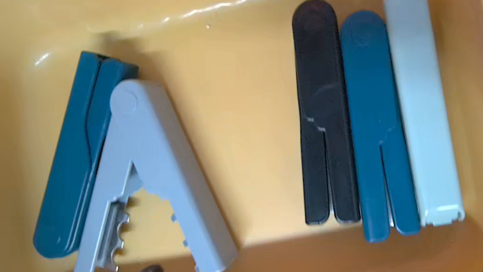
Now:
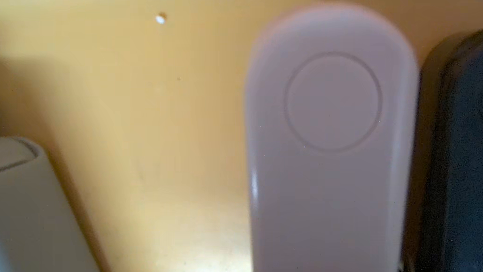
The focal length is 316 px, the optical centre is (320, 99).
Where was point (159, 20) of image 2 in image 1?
[207, 27]
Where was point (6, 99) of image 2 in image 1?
[144, 70]
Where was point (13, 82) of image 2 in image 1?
[147, 62]
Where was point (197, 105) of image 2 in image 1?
[221, 58]
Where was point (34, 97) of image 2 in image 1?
[155, 67]
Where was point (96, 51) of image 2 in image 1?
[181, 43]
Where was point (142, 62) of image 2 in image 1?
[198, 44]
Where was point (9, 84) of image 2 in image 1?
[146, 63]
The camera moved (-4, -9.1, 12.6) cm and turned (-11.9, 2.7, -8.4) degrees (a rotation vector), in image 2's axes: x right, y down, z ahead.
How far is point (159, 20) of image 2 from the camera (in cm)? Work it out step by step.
Match in image 1: (207, 27)
Lens distortion: small, but non-square pixels can throw off triangulation
Depth: about 9.2 cm
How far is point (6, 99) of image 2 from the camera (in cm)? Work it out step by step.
Match in image 1: (144, 70)
Lens distortion: small
Without the rotation = (144, 70) rotated by (11.9, -2.7, 8.4) degrees = (126, -29)
Shift in y = -29 - 99 = -128 px
Pixels from centre = -29 - 99 = -128 px
Depth = (focal length * move down - pixels from centre * move ahead) / shift = (316 * (-9.1) - (-128) * 12.6) / (-128) = (-2875.6 - (-1612.8)) / (-128) = -1262.8 / (-128) = 9.9 cm
